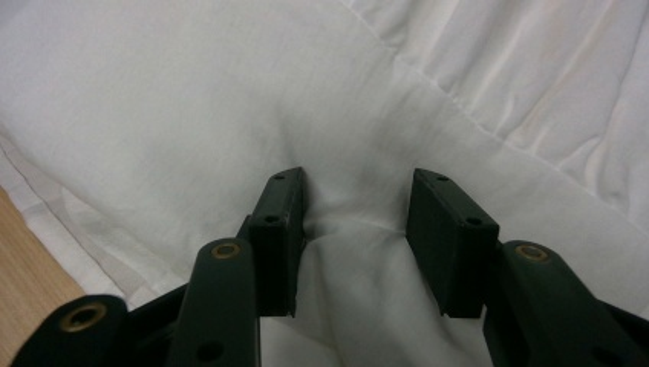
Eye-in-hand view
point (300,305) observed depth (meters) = 0.117
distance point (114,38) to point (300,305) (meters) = 0.161
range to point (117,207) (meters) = 0.155
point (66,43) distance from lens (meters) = 0.170
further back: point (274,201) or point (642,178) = point (642,178)
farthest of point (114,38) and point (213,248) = point (114,38)
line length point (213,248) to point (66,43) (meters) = 0.171
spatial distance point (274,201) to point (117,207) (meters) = 0.110
